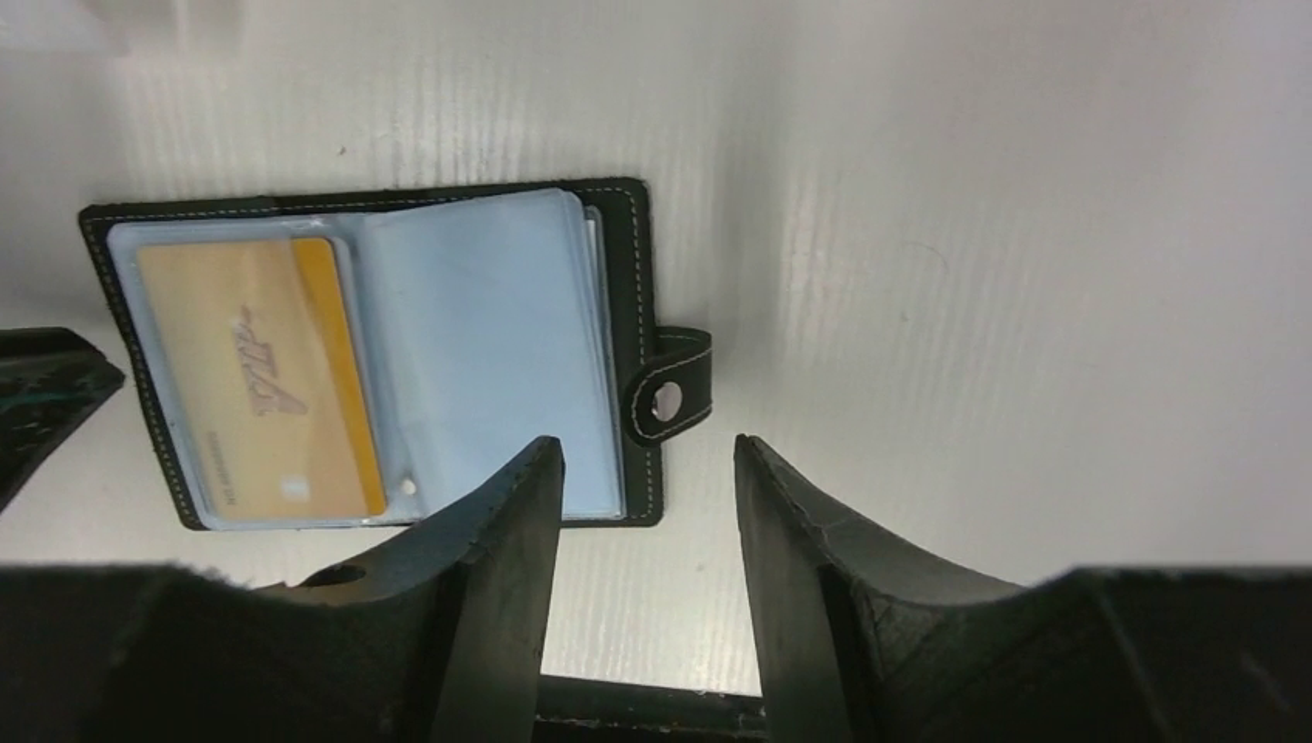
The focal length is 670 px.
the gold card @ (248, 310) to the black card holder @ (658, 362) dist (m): 0.117
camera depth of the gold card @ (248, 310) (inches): 7.2
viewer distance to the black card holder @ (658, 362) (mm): 157
